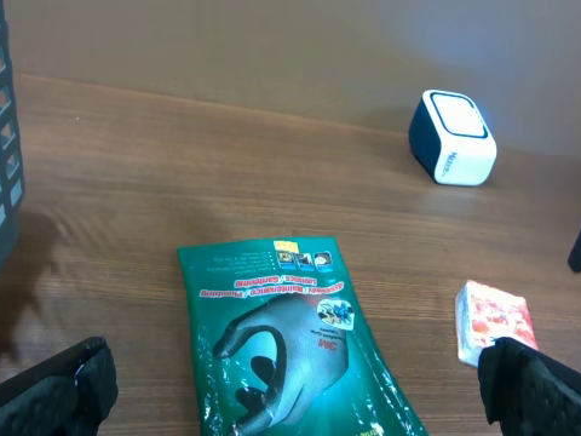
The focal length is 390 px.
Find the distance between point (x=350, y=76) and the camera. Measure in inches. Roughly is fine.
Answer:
Point (x=350, y=76) sits about 23 inches away.
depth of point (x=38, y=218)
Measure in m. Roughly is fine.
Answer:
Roughly 0.34 metres from the viewpoint.
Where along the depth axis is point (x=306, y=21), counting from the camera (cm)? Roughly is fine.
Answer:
Depth: 53 centimetres.
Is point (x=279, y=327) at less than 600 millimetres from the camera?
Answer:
Yes.
